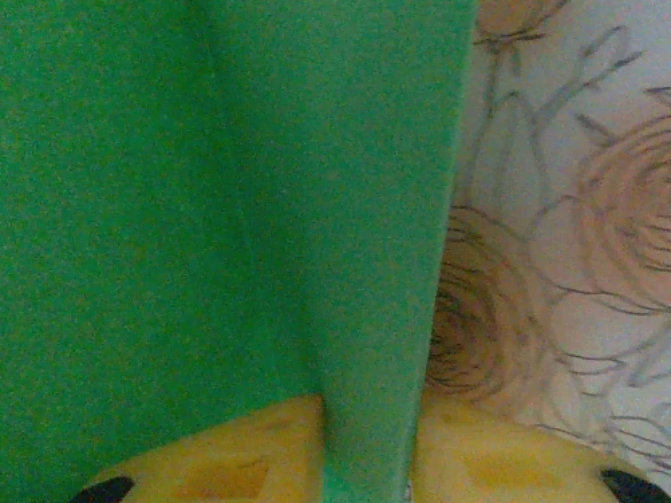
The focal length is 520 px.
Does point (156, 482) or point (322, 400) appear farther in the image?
point (322, 400)

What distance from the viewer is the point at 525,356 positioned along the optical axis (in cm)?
8.4

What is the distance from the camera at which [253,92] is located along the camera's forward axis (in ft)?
0.296

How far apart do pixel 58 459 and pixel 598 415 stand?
76 mm

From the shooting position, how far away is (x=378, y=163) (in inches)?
2.97

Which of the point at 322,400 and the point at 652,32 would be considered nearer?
the point at 652,32

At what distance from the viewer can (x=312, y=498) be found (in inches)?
2.71

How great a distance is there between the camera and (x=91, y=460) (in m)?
0.072

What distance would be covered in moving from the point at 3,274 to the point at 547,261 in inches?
2.93

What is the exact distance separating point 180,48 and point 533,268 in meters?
0.070

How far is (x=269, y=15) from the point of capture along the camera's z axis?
84mm

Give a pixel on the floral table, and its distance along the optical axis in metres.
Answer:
[646, 106], 0.065 metres

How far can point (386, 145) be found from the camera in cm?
7.4

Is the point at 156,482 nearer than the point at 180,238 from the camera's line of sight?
Yes

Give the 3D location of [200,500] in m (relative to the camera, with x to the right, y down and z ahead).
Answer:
(-0.015, 0.029, 0.061)

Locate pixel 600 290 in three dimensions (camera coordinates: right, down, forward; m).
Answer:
(0.038, 0.006, 0.074)

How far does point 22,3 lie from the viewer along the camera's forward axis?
7.1cm
